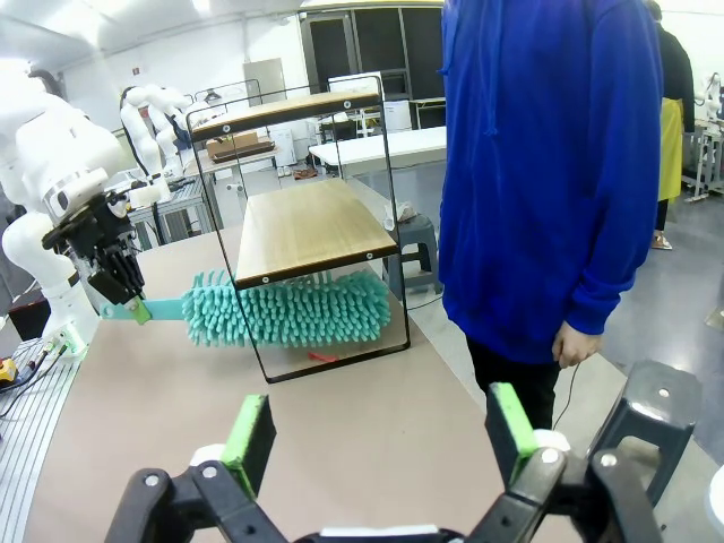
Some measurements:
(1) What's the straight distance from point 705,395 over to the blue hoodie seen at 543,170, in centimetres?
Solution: They're about 159.2cm apart.
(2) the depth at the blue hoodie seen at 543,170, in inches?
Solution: Maybe 20.0in.
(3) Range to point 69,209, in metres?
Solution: Looks like 0.421m.
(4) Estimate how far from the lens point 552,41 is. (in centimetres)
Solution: The depth is 41.2cm.
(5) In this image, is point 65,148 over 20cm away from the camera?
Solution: yep
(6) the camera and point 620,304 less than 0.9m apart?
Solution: nope
